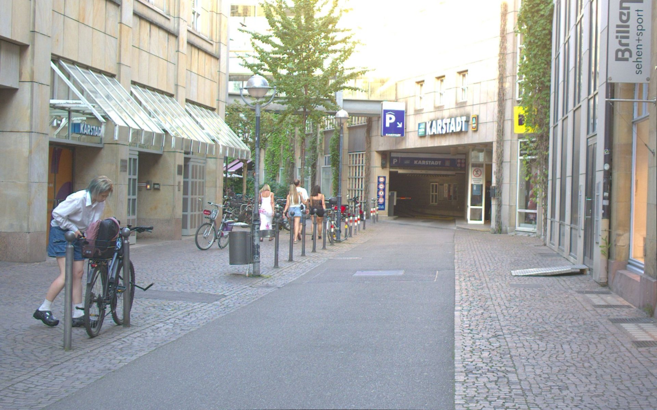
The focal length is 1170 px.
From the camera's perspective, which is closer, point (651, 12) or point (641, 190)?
point (651, 12)

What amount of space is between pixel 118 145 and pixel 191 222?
20.7ft

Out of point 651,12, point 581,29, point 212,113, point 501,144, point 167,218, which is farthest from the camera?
point 501,144

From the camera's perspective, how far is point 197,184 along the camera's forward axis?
114 feet

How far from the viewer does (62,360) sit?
397 inches

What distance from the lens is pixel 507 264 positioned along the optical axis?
23.3 meters

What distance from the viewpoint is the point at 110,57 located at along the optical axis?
24.9m

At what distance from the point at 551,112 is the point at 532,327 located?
1952cm

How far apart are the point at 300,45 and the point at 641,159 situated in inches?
905

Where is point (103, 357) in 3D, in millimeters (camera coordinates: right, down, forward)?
(-1983, 1388, 10416)

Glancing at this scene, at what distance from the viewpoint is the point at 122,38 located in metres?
25.7

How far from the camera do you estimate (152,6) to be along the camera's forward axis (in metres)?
28.1

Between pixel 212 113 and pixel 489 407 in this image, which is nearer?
pixel 489 407

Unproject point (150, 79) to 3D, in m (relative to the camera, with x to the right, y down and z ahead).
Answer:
(-4.20, -2.90, 28.06)

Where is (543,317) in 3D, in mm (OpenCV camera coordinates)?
(2554, 1366, 13807)

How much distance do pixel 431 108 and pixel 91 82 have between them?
28.3 meters

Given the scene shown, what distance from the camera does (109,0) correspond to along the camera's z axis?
24763mm

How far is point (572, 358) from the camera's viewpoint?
10.5 meters

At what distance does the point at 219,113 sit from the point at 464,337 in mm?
23539

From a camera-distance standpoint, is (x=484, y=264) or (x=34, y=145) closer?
(x=34, y=145)

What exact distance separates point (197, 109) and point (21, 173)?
463 inches

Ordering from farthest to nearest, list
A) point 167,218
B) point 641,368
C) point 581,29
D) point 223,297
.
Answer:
point 167,218, point 581,29, point 223,297, point 641,368

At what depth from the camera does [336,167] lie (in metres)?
64.6
